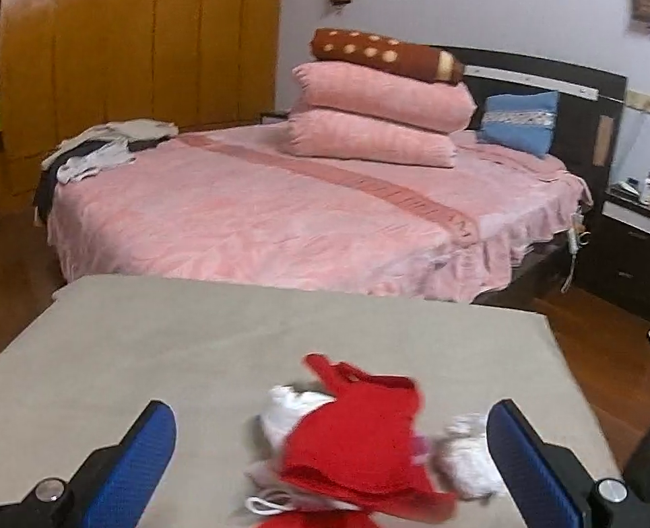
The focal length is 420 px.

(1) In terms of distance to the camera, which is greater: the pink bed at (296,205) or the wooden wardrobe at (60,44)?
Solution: the wooden wardrobe
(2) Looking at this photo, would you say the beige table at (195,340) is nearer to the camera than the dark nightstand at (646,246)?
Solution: Yes.
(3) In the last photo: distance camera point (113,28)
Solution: Approximately 2.33 m.
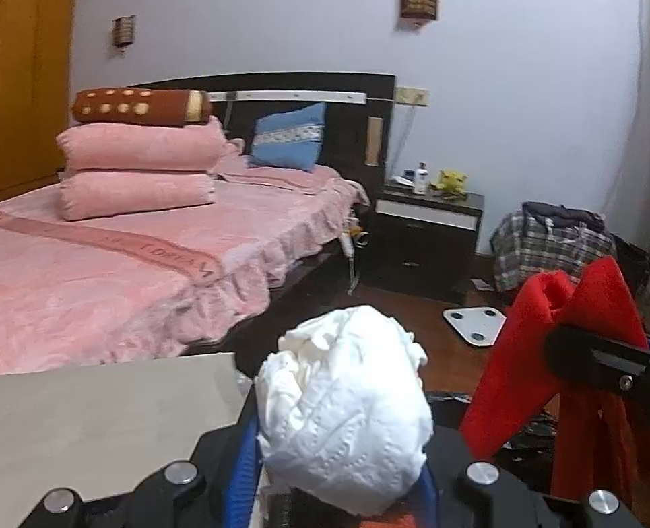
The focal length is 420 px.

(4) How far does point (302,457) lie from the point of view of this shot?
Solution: Close to 0.08 m.
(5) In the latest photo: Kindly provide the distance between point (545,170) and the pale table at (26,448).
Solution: About 2.19 m, straight-line.
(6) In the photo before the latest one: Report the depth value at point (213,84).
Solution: Somewhere near 3.10 m.
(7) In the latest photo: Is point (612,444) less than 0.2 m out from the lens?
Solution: Yes.
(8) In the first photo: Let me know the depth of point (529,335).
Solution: About 0.41 m from the camera.
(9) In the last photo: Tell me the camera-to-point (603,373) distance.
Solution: It's roughly 0.11 m from the lens.
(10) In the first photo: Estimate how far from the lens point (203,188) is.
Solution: Around 1.00 m.
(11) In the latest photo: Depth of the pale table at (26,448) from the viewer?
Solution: Its depth is about 0.34 m.
